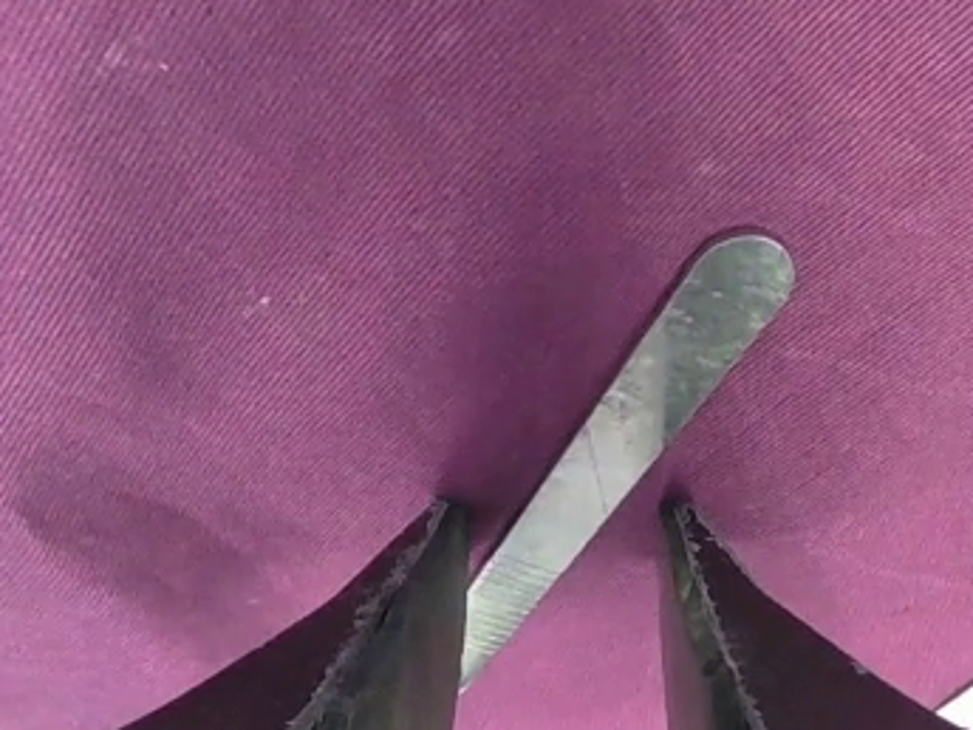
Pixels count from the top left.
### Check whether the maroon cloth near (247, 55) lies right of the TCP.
No.

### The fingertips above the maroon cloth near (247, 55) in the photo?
No.

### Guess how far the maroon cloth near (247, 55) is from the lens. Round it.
10 cm.

